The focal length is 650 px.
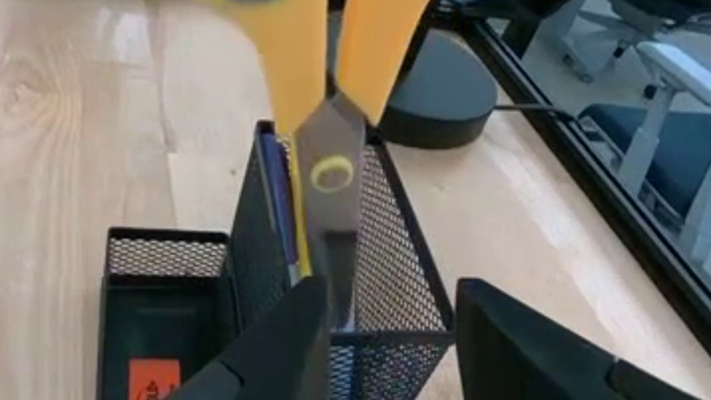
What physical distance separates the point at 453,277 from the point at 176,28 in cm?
27.5

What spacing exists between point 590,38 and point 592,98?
1.871 ft

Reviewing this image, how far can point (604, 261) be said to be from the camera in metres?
0.421

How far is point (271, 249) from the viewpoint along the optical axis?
225 mm

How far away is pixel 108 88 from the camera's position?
394 mm

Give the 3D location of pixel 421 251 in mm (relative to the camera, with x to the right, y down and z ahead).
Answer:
(22, 17, 219)

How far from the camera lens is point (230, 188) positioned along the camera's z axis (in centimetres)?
36.2

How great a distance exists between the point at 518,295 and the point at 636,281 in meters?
0.096

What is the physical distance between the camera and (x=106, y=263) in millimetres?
269

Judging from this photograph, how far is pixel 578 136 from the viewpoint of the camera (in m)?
0.498

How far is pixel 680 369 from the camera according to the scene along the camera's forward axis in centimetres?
36.9

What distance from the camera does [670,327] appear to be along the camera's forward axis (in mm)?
392

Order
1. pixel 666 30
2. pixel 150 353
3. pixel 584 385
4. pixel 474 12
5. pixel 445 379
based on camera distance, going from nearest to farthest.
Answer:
pixel 584 385 → pixel 150 353 → pixel 445 379 → pixel 474 12 → pixel 666 30

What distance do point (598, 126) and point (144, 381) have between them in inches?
60.89

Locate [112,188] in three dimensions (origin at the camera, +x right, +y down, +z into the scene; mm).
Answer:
(-129, -6, 333)

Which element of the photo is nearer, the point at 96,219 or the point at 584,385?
the point at 584,385

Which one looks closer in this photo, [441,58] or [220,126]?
[220,126]

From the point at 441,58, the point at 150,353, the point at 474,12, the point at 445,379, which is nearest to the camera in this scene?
the point at 150,353

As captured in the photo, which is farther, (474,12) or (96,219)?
(474,12)

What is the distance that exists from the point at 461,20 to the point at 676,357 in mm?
364

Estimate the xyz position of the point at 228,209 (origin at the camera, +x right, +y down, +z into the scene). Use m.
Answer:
(-0.070, 0.005, 0.348)

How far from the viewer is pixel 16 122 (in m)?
0.346
